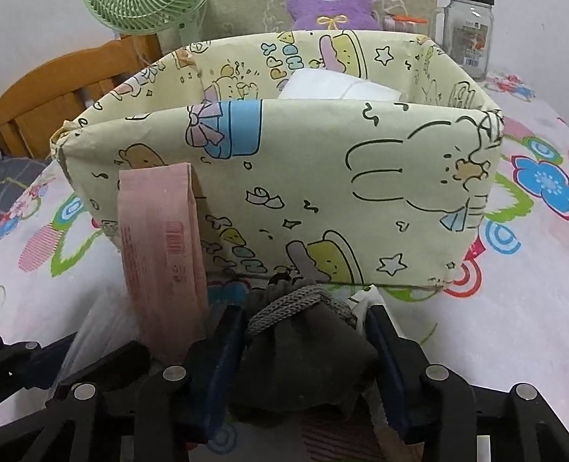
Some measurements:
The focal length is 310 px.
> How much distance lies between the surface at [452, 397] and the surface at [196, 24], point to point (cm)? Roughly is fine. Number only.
55
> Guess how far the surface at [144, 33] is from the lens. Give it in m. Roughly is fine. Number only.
0.35
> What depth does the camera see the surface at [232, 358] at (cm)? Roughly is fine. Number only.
9
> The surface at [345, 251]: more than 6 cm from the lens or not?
yep
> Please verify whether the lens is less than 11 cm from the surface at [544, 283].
nope
